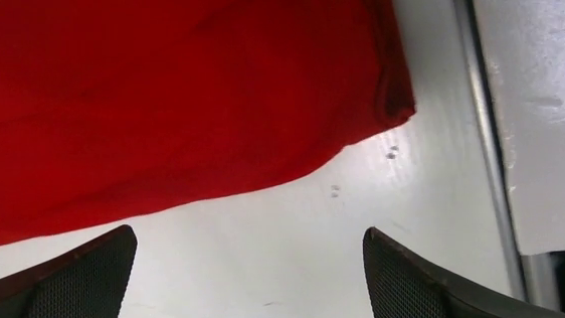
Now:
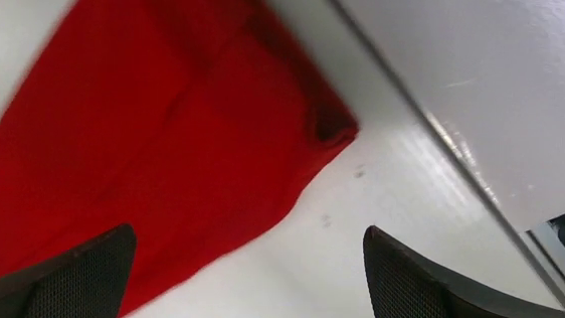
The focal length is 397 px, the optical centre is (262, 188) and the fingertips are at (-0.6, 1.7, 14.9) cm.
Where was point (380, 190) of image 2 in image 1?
[407, 175]
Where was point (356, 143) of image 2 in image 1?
[405, 124]
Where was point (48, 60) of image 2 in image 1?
out of view
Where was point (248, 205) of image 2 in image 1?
[256, 157]
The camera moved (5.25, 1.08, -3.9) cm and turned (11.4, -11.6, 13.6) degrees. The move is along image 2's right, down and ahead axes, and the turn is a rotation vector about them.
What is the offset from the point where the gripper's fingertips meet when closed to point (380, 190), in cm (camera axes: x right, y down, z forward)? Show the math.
In image 1: (407, 175)
Lens distortion: small
Corrected for the turn = (407, 175) rotated by (-11.4, 11.6, -13.6) degrees = (509, 209)
Parallax in x = 509 - 380 = 129 px
Pixels from centre = 509 - 262 = 247 px
Depth = (focal length * move right - pixels from centre * move ahead) / parallax = (397 * 5.25 - 247 * (-3.9)) / 129 = (2084.25 - (-963.3)) / 129 = 3047.55 / 129 = 23.6 cm
Right of the camera = (x - centre x) * depth / focal length = (380 - 262) * 23.6 / 397 = 7.0 cm
Down from the camera = (y - centre y) * depth / focal length = (190 - 188) * 23.6 / 397 = 0.1 cm
From the fingertips = (right, down, depth) - fingertips = (7.0, 0.1, 23.6) - (-0.6, 1.7, 14.9) = (7.6, -1.6, 8.7) cm
Would the fingertips close on that exact spot? no
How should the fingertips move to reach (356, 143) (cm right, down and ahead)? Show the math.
In image 1: (405, 124)
Lens distortion: small
Corrected for the turn = (405, 124) rotated by (-11.4, 11.6, -13.6) degrees = (488, 157)
Parallax in x = 488 - 356 = 132 px
Pixels from centre = 488 - 262 = 226 px
Depth = (focal length * move right - pixels from centre * move ahead) / parallax = (397 * 5.25 - 226 * (-3.9)) / 132 = (2084.25 - (-881.4)) / 132 = 2965.65 / 132 = 22.5 cm
Right of the camera = (x - centre x) * depth / focal length = (356 - 262) * 22.5 / 397 = 5.3 cm
Down from the camera = (y - centre y) * depth / focal length = (143 - 188) * 22.5 / 397 = -2.6 cm
From the fingertips = (right, down, depth) - fingertips = (5.3, -2.6, 22.5) - (-0.6, 1.7, 14.9) = (5.9, -4.3, 7.6) cm
Would the fingertips close on that exact spot? no
